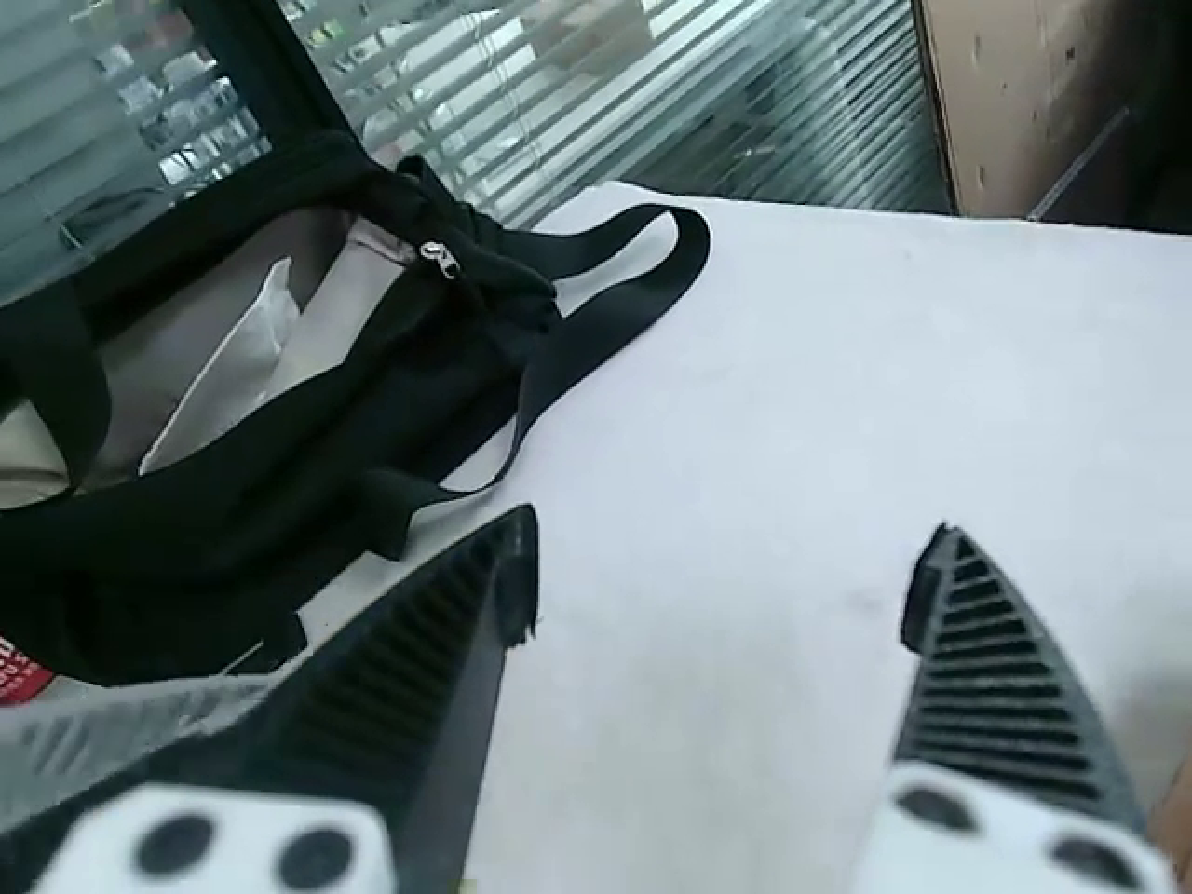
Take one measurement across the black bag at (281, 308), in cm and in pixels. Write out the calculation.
Actual size ≈ 22.6 cm
Endpoints: (210, 186), (409, 525)
Size in the image = √((409 - 210)² + (525 - 186)²) = 393 px
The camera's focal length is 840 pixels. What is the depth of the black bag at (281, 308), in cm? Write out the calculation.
Distance from the camera = focal length · actual size / size in the image = 840 · 22.6 / 393 = 48.3 cm
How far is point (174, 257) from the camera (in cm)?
45.8
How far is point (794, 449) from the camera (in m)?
0.447
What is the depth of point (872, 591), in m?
0.361
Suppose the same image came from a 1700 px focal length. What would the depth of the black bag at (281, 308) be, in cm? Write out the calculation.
Distance from the camera = focal length · actual size / size in the image = 1700 · 22.6 / 393 = 97.8 cm
